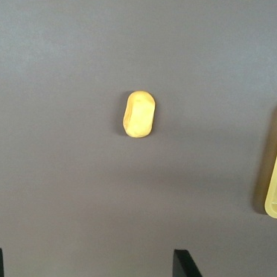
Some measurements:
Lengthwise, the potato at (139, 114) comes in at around 0.09 m.
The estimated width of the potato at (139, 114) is 0.06 m.
